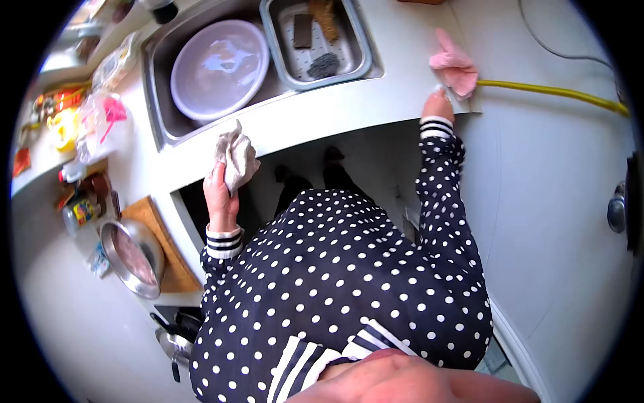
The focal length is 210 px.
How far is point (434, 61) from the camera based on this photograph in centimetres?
34.0

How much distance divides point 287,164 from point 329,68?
85.5 cm

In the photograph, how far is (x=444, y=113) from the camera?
36.6 centimetres

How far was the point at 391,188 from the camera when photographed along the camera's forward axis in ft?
4.421

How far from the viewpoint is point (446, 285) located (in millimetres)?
200

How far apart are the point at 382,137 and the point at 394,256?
3.492ft

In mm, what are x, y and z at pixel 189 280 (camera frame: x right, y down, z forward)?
(-452, 248, 537)

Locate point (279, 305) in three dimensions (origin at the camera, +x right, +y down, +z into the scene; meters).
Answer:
(-0.053, 0.112, 0.207)

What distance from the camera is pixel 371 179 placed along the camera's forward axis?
1.326 metres

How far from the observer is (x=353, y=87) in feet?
1.376

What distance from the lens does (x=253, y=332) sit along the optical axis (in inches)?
7.10

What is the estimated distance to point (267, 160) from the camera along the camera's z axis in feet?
4.450

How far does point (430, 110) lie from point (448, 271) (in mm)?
339

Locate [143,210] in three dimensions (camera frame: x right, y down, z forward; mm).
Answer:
(-537, 14, 425)

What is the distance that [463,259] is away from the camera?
23.5 centimetres

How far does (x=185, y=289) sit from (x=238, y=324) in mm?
549

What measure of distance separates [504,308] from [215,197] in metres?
0.889

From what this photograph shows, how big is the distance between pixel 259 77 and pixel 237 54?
0.593 ft
